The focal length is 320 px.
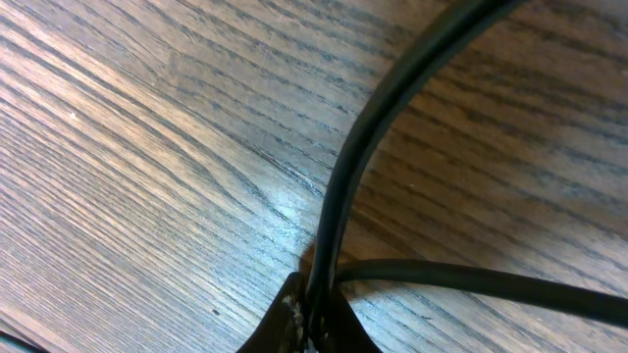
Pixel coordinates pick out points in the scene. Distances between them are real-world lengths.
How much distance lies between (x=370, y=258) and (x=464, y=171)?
1.33 inches

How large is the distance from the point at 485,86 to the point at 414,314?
0.206 feet

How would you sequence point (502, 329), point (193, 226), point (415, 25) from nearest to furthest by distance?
point (415, 25) → point (502, 329) → point (193, 226)

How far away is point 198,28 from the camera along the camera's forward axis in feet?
0.247

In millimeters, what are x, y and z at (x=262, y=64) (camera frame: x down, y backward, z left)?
(-26, -74, 12)

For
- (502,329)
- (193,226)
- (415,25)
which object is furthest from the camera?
(193,226)

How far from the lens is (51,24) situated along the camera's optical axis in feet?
0.288

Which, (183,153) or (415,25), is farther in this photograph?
(183,153)

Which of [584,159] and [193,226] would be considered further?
[193,226]

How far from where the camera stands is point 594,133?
59 mm

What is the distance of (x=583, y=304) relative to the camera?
2.77 inches

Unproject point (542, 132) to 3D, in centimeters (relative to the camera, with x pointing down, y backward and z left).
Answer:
(-0.9, -6.2, -4.5)

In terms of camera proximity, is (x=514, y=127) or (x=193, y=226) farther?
(x=193, y=226)

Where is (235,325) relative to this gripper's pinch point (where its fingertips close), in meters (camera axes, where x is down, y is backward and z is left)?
(0.021, -0.021, 0.028)

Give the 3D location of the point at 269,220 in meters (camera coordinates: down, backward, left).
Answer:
(0.012, -0.092, 0.013)

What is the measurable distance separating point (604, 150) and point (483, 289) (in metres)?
0.039

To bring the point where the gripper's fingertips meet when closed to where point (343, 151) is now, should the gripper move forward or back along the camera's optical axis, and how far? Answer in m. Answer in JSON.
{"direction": "back", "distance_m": 0.020}

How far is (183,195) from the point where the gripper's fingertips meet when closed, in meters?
0.049

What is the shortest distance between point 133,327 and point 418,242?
0.133 metres

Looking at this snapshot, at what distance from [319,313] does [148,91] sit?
7.5 cm

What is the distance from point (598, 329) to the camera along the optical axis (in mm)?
74

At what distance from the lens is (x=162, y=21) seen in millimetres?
77

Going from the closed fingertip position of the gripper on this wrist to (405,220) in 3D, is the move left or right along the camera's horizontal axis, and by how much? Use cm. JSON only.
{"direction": "right", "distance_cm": 2.3}

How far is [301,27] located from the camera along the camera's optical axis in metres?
0.068

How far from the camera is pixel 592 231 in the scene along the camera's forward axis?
0.217 feet

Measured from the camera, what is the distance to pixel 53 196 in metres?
0.120

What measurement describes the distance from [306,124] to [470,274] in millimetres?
54
